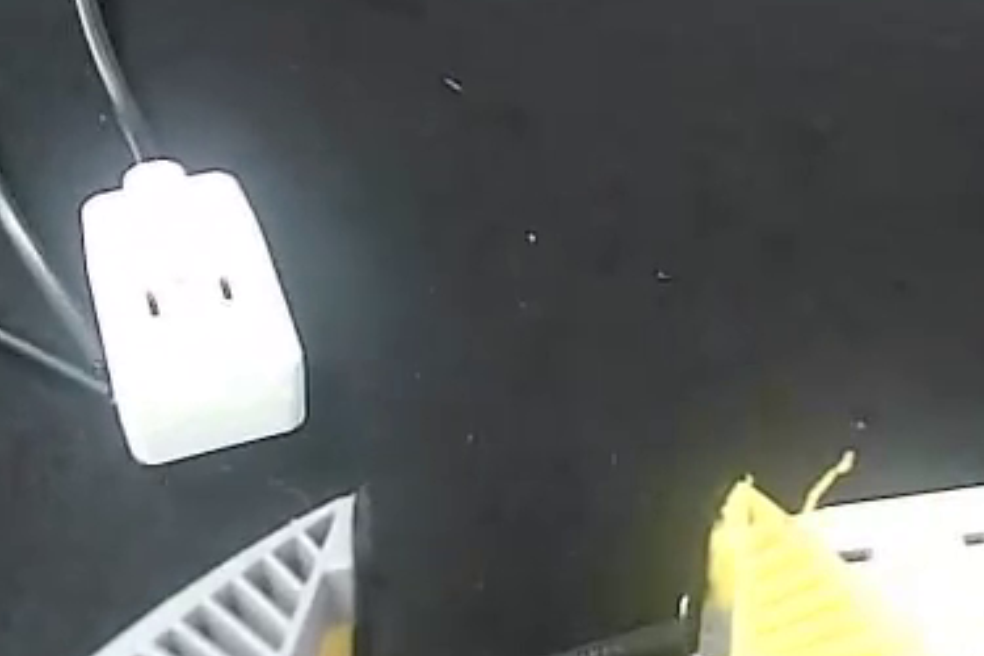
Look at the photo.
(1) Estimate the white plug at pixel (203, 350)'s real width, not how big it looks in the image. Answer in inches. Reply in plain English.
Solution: The physical width of the white plug at pixel (203, 350) comes out to 1.1 inches.
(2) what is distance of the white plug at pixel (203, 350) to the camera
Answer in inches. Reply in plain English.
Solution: The white plug at pixel (203, 350) appears at a camera distance of 7.4 inches.
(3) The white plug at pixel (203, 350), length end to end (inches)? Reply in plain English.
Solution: Based on the photo, the length of the white plug at pixel (203, 350) is estimated at 2.0 inches.
